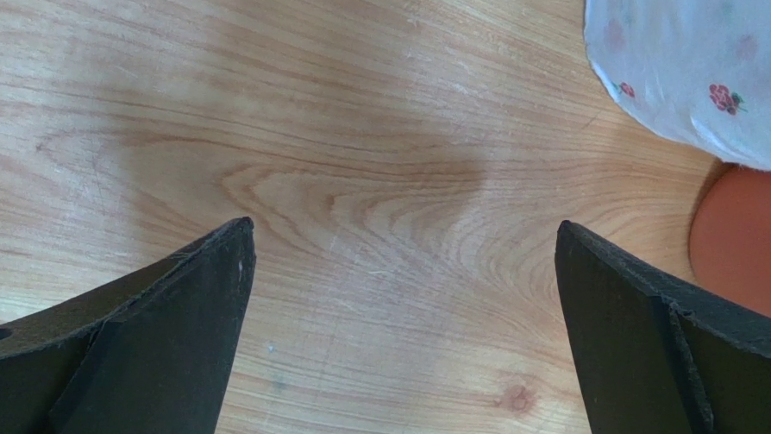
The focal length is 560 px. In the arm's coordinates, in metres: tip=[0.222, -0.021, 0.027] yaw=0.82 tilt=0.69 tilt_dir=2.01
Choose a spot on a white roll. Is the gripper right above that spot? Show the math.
White roll: pixel (768, 26)
Going straight down, the gripper lands at: (384, 211)
Offset right in the picture: about 0.063 m
Offset up in the picture: about 0.055 m
Picture right, in the arm's axes = (cos(yaw), sin(yaw)) = (cos(0.82), sin(0.82)) = (0.682, 0.731)
Picture up, in the arm's axes = (-sin(yaw), cos(yaw)) = (-0.731, 0.682)
Move = offset right * picture right + offset up * picture up = 0.063 * (0.682, 0.731) + 0.055 * (-0.731, 0.682) = (0.003, 0.084) m
Goal = tip + move = (0.222, -0.021) + (0.003, 0.084) = (0.225, 0.063) m
Length of the move = sqrt(0.003^2 + 0.084^2) = 0.084 m
Lined up (within 0.02 m)? 0.084 >= 0.02, so no
